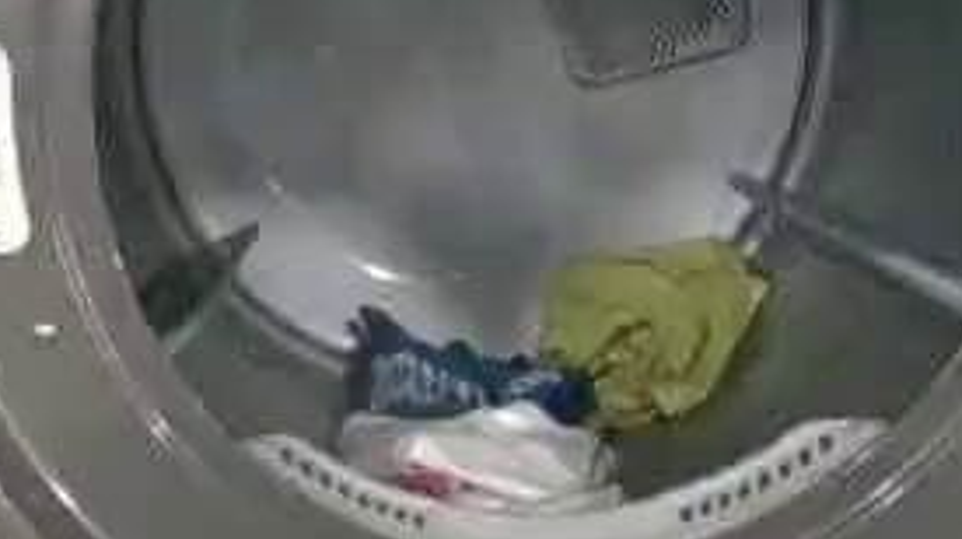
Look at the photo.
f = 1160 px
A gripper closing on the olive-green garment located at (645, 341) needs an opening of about 3.3 centimetres.
